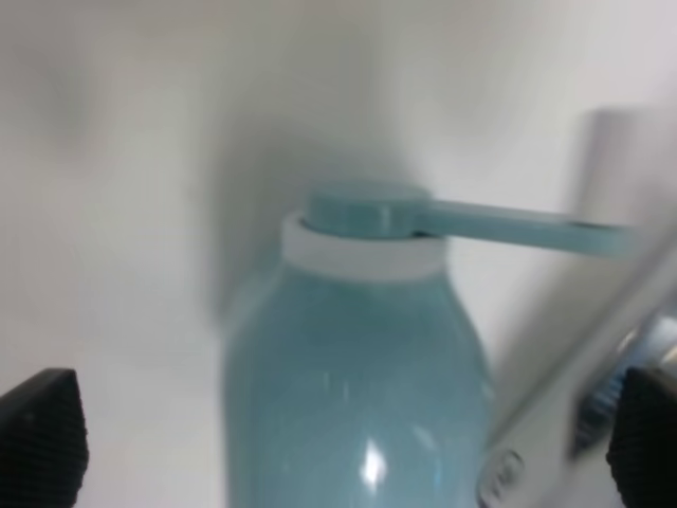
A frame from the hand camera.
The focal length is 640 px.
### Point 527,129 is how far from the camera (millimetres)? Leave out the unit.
179

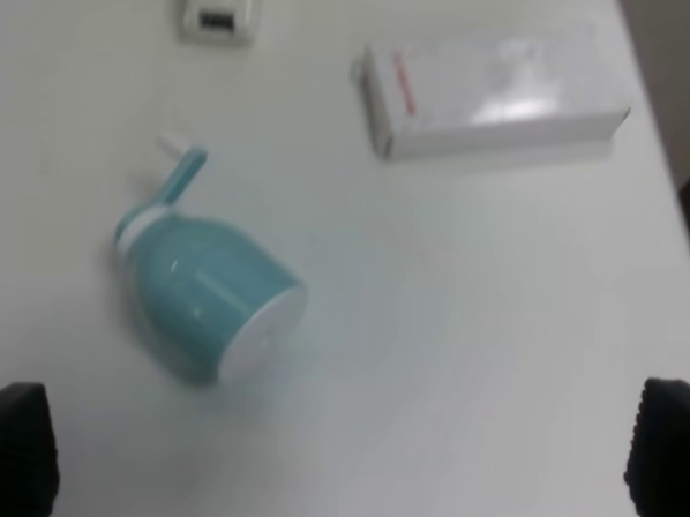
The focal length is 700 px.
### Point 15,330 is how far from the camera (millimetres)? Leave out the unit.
376

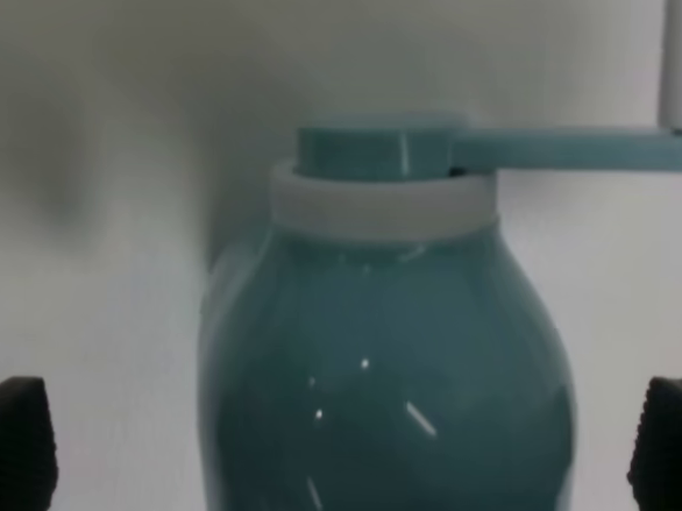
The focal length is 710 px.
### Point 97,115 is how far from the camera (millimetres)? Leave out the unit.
156

